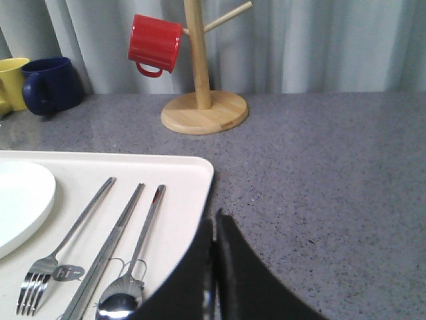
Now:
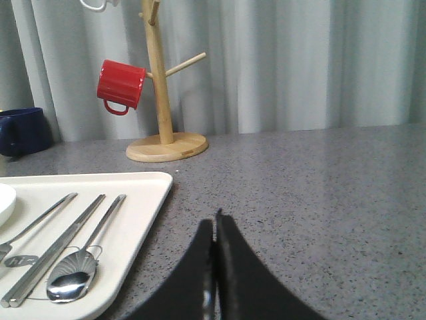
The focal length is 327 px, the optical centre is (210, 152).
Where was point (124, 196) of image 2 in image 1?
[164, 188]
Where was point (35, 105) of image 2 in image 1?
[62, 54]
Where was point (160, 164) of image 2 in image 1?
[198, 138]
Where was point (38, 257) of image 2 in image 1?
[85, 271]
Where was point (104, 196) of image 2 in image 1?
[143, 185]
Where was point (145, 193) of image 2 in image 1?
[185, 184]
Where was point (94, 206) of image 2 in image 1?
[134, 201]
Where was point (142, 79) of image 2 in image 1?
[178, 38]
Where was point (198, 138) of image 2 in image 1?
[238, 102]
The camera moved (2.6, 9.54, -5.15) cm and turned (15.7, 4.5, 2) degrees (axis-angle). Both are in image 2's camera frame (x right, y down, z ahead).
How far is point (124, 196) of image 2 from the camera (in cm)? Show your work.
In image 1: (164, 188)
Lens distortion: small
With the camera's turn undone = (164, 188) rotated by (-15.7, -4.5, -2) degrees = (136, 288)
Parallax in y = 288 - 196 = 92 px
Pixels from centre = 288 - 152 = 136 px
Depth = (focal length · move down - pixels from centre · move ahead) / parallax = (327 · 9.54 - 136 · (-5.15)) / 92 = (3119.58 - (-700.4)) / 92 = 3819.98 / 92 = 41.5 cm
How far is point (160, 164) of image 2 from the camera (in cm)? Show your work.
In image 1: (198, 138)
Lens distortion: small
With the camera's turn undone = (198, 138) rotated by (-15.7, -4.5, -2) degrees = (172, 230)
Parallax in y = 230 - 164 = 66 px
Pixels from centre = 230 - 152 = 78 px
Depth = (focal length · move down - pixels from centre · move ahead) / parallax = (327 · 9.54 - 78 · (-5.15)) / 66 = (3119.58 - (-401.7)) / 66 = 3521.28 / 66 = 53.4 cm
